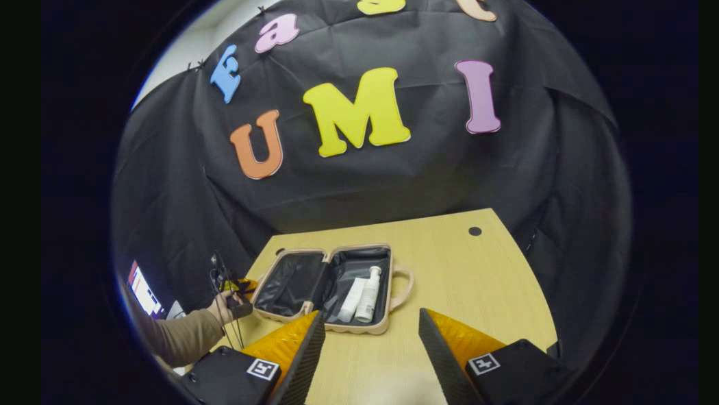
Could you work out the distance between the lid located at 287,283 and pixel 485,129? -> 92.7 centimetres.
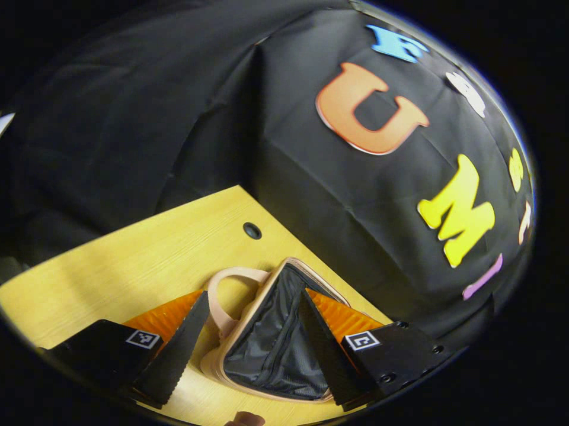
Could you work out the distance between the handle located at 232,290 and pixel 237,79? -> 60.3 centimetres.
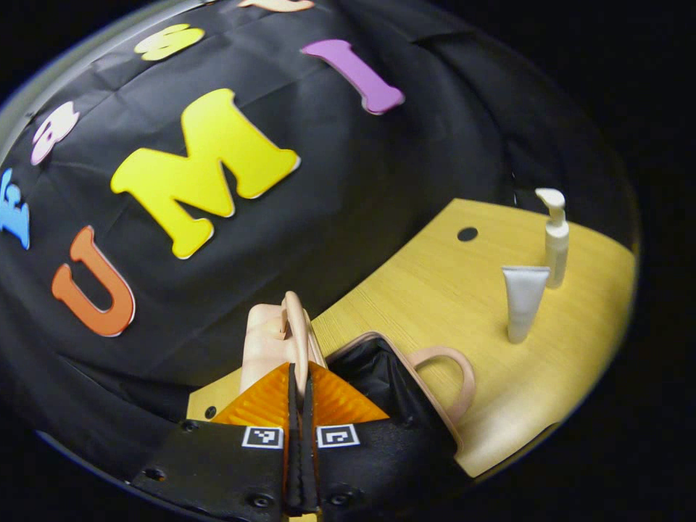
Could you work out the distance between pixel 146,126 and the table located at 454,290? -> 73.6 centimetres.
